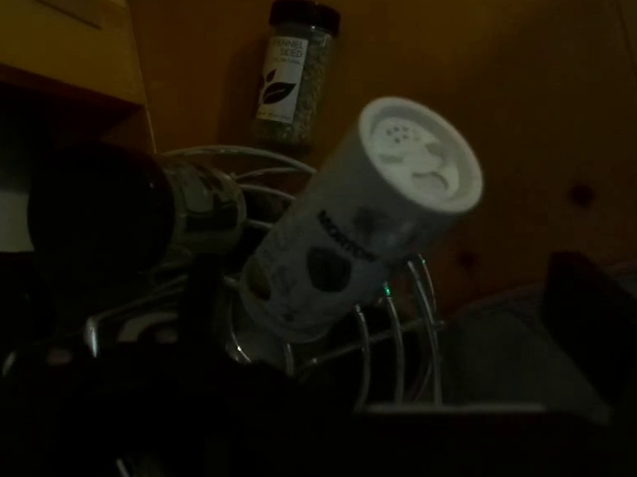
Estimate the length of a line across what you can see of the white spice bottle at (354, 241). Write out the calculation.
Physical size: about 9.2 cm
Endpoints: (281, 338), (446, 121)
Apparent size = sqrt((446 - 281)^2 + (338 - 121)^2) = 273 px
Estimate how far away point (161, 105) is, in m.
0.434
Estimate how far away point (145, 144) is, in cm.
43.5
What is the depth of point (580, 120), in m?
0.363
